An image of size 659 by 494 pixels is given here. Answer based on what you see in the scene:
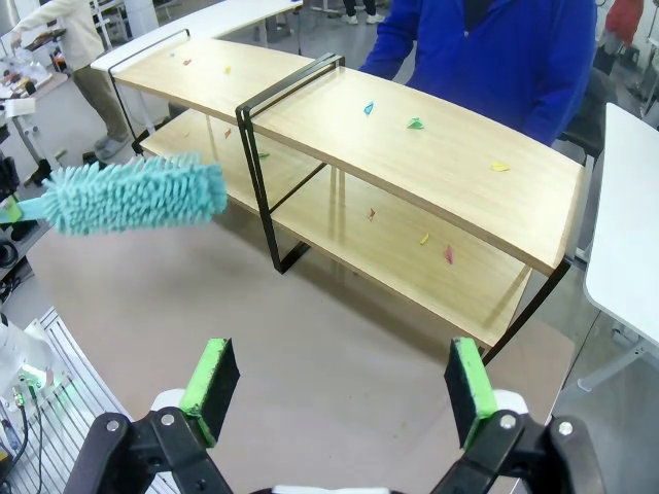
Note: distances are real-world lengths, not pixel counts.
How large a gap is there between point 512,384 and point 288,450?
0.393m

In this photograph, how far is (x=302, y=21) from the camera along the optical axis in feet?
11.446

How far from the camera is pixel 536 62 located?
0.544m

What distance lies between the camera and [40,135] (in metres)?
1.503

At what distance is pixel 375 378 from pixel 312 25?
3.822m

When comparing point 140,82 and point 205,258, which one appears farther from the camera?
point 205,258

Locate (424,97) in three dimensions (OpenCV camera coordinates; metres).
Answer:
(0.134, -0.222, 0.481)

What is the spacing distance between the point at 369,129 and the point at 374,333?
0.361 m

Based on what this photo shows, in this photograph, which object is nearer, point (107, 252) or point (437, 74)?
point (437, 74)

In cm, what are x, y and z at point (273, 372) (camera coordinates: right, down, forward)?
(-9.6, 19.9, 60.4)

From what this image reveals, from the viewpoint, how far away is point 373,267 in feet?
1.738

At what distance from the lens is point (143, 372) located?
0.600 meters

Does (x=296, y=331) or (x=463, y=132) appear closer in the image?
(x=463, y=132)

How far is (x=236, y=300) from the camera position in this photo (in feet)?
2.260

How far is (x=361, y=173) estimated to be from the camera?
1.272 ft

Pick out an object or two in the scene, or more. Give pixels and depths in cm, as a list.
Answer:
- shelves (463,166): 38.9 cm
- duster (135,195): 46.7 cm

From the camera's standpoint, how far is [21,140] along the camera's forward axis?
2.318 meters

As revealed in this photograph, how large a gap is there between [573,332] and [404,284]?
1.280 m
